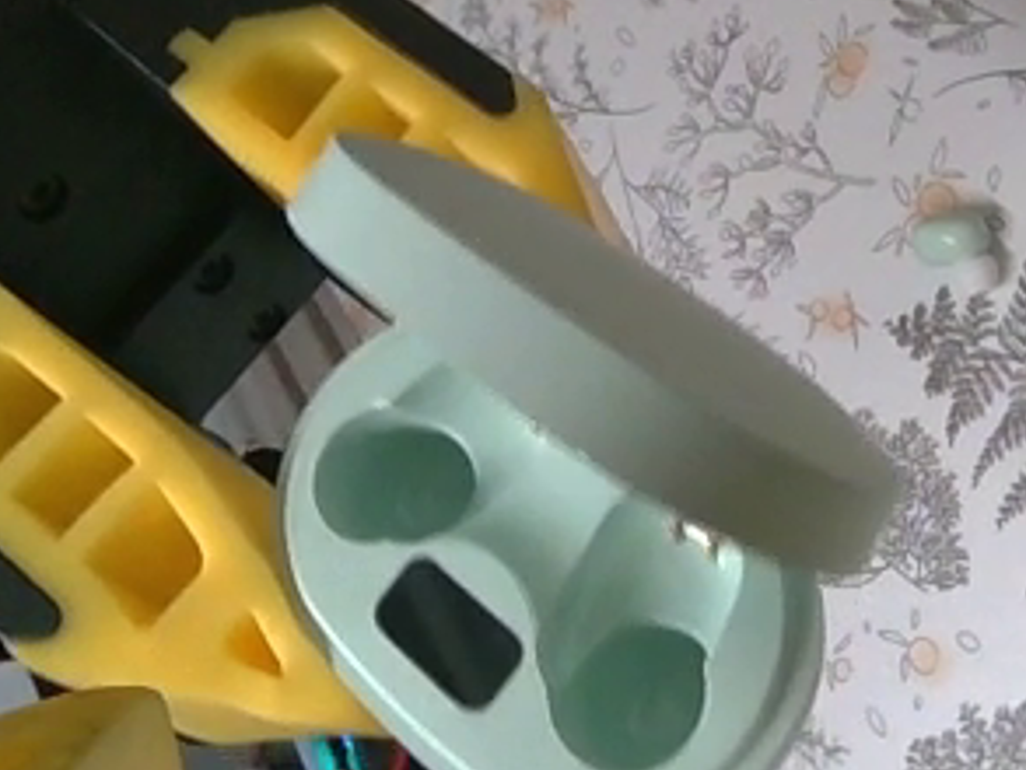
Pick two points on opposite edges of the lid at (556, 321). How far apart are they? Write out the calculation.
Real size ≈ 5.2 cm
Endpoints: (320, 164), (874, 533)
Size in the image = √((874 − 320)² + (533 − 164)²) = 666 px
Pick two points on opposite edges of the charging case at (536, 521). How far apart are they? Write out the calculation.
Real size ≈ 5.7 cm
Endpoints: (327, 383), (810, 701)
Size in the image = √((810 − 327)² + (701 − 383)²) = 578 px
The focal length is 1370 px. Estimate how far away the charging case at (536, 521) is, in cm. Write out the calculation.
Distance from the camera = focal length × real size ÷ size in the image = 1370 × 5.7 ÷ 578 = 13.5 cm
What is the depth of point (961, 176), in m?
0.380
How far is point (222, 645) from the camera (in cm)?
13.2
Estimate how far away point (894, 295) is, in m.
0.386
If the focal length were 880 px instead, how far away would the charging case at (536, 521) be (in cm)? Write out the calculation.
Distance from the camera = focal length × real size ÷ size in the image = 880 × 5.7 ÷ 578 = 8.7 cm
